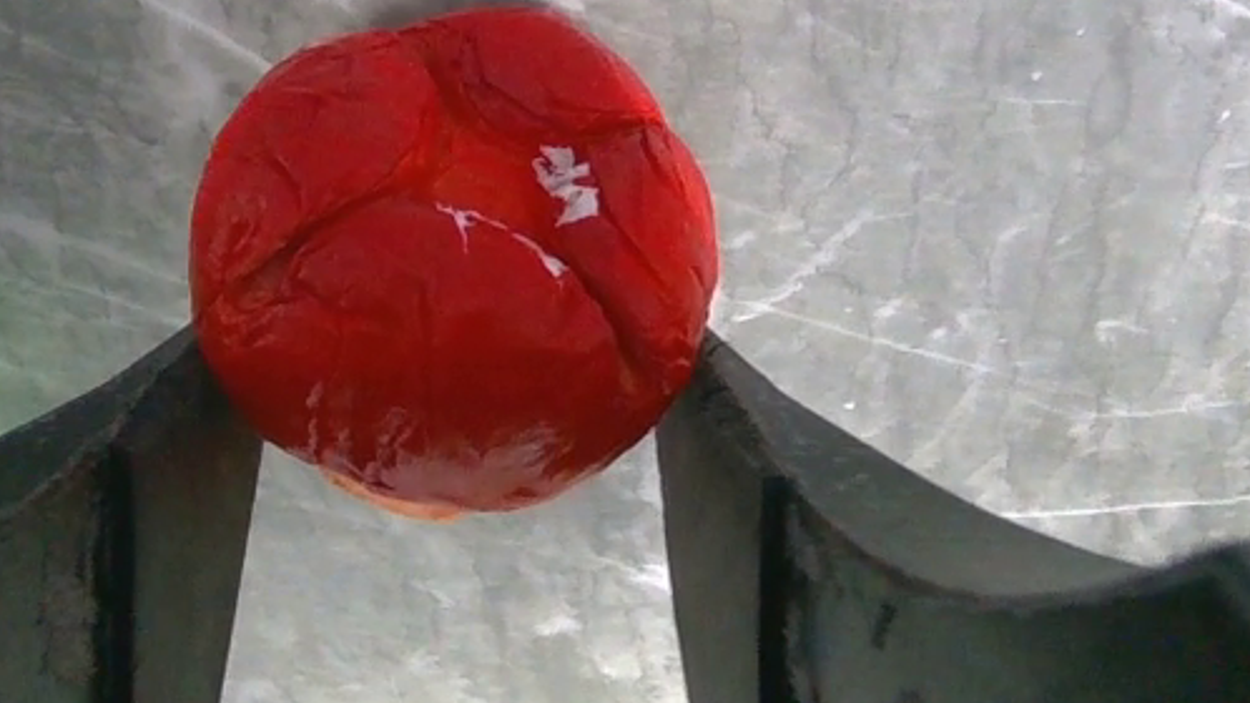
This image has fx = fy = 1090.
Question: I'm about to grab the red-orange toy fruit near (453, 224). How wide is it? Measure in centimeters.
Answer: Maybe 6.0 centimeters.

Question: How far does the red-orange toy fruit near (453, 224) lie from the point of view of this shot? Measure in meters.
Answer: Roughly 0.114 meters from the viewpoint.

